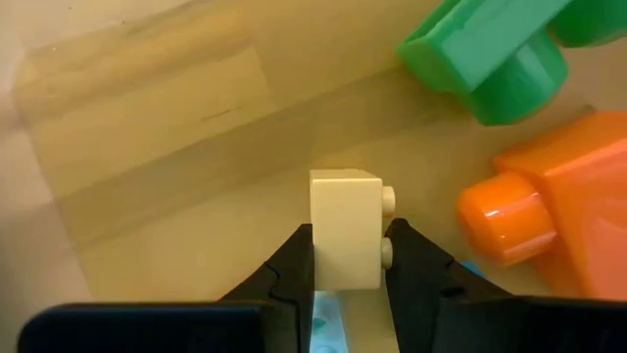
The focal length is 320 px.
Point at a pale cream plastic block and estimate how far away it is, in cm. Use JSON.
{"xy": [345, 230], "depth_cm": 8.8}
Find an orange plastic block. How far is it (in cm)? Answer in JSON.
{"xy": [549, 221], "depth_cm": 8.7}
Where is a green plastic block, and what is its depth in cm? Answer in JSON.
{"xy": [490, 54], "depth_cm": 7.5}
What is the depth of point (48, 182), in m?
0.127
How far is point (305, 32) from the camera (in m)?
0.107
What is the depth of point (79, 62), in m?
0.116
